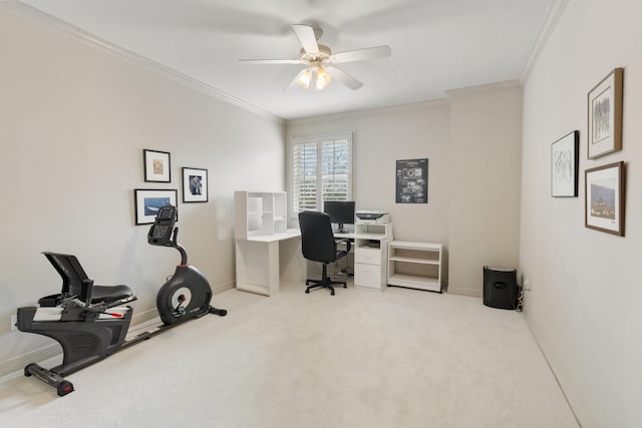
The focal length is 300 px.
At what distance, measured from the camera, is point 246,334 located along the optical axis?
113 inches

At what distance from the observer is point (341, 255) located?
13.9 feet

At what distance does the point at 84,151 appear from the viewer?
263 cm

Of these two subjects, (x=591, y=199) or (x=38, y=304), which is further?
(x=38, y=304)

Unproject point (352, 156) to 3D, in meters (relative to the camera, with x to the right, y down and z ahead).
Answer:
(0.53, -0.95, 4.96)

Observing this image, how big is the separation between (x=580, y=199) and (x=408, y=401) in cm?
163

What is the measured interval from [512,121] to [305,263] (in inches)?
133

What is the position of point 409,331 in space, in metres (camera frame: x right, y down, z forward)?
(0.87, 1.15, 2.93)

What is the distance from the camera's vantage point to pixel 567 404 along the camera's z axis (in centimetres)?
187

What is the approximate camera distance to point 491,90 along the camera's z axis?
3.78m

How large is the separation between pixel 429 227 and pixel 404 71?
223 cm

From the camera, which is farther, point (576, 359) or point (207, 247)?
point (207, 247)

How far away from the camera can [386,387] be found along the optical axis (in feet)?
6.71

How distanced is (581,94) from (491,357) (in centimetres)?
200

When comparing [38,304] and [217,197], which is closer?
[38,304]

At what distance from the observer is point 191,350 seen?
2.57 m

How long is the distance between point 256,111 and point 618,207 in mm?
4415

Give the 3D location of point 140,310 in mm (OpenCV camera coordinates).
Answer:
(-1881, 1006, 3121)

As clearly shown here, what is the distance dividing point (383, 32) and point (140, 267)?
128 inches

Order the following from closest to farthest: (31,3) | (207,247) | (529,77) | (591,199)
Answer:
(591,199), (31,3), (529,77), (207,247)

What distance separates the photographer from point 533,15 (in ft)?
7.58

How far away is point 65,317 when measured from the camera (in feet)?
7.08

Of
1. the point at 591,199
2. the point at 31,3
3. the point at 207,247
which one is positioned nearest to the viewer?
the point at 591,199
